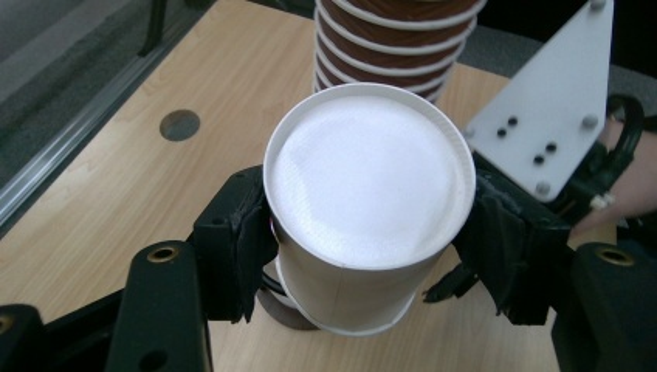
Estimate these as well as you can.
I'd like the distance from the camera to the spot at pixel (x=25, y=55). About 135.0 cm.
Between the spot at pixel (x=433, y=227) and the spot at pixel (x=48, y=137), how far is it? About 150.1 cm.
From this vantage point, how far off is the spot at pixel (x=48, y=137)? About 117.6 cm.
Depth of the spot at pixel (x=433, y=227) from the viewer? About 8.1 cm.
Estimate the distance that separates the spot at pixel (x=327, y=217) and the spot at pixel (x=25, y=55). About 184.1 cm.
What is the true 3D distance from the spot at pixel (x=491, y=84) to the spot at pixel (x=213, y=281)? About 48.7 cm.
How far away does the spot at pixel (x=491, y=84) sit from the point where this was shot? About 46.0 cm.
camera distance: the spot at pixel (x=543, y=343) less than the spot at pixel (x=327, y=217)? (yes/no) No.
